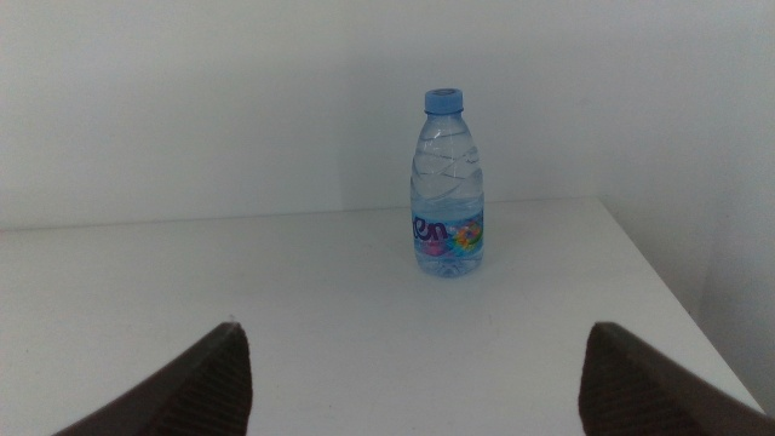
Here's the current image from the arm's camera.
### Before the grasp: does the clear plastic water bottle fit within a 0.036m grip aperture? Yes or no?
No

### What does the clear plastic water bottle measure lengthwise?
Around 0.17m

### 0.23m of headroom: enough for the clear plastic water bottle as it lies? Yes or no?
Yes

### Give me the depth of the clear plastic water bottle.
Around 0.47m

